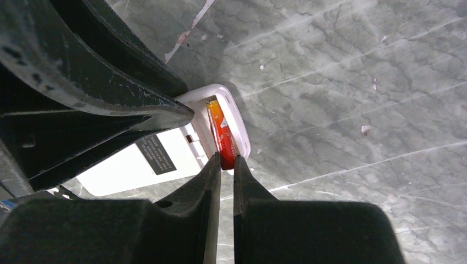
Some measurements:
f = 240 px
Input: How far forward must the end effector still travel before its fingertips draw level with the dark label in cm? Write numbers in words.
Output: one centimetre
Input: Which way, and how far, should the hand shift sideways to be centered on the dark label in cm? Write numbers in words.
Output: five centimetres left
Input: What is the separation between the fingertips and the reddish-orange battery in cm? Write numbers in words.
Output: two centimetres
